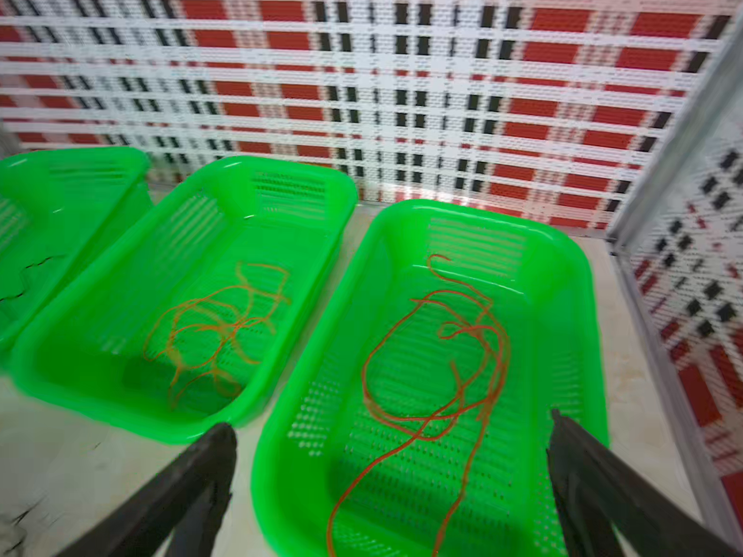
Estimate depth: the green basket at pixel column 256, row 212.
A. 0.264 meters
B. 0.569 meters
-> B.
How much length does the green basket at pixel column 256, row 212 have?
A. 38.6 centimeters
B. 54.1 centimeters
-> A.
